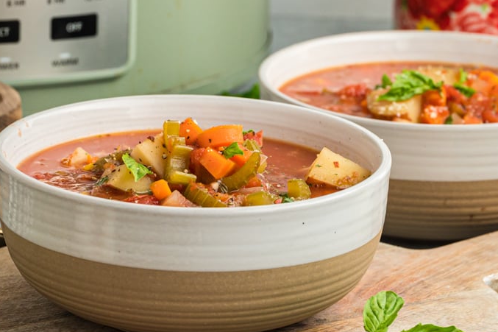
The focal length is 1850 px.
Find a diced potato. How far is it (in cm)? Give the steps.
Location: (335, 170)
Opposite edges: (310, 167), (370, 174)
Size in pixels = √((370 − 310)² + (174 − 167)²) = 60 px
Physical size ≈ 2.5 cm
Depth = focal length × physical size / size in pixels = 1850 × 2.5 / 60 = 77.1 cm
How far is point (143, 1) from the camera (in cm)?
94.3
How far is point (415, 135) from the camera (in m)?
0.814
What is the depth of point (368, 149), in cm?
75.7
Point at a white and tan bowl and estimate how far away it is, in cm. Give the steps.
Location: (191, 240)
Opposite edges: (1, 219), (378, 233)
Size in pixels = √((378 − 1)² + (233 − 219)²) = 377 px
Physical size ≈ 14.3 cm
Depth = focal length × physical size / size in pixels = 1850 × 14.3 / 377 = 70.2 cm
